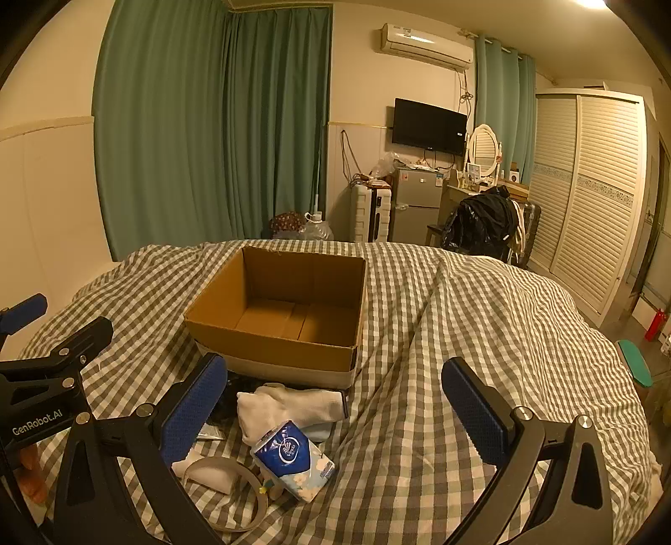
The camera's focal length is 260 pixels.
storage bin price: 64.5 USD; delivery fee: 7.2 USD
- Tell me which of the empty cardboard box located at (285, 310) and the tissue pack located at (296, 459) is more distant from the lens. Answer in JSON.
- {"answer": "empty cardboard box"}
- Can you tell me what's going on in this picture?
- Black robot grippers reach over a bed with a checked cover, where an open cardboard box sits beside a few small items in a bedroom with curtains, a TV and a wardrobe.
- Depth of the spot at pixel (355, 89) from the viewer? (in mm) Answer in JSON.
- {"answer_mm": 1848}
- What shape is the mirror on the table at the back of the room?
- The mirror is oval.
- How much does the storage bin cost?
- The storage bin costs 64.5 USD.
